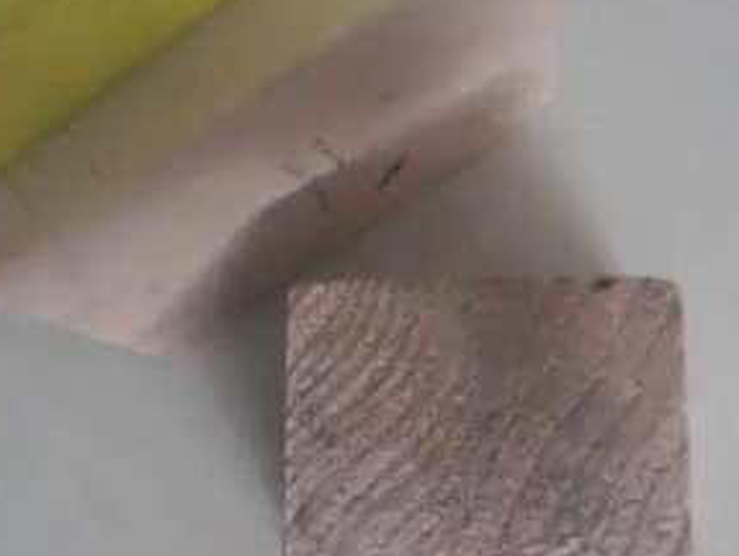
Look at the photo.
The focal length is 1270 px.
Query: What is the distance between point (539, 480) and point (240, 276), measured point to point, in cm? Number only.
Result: 6.1
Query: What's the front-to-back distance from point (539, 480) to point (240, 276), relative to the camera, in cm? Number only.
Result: 3.9
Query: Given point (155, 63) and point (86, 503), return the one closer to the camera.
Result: point (155, 63)
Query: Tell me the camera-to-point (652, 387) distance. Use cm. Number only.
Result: 15.2
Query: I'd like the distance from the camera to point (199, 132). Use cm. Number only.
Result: 13.6
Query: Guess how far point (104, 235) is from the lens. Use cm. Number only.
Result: 14.4
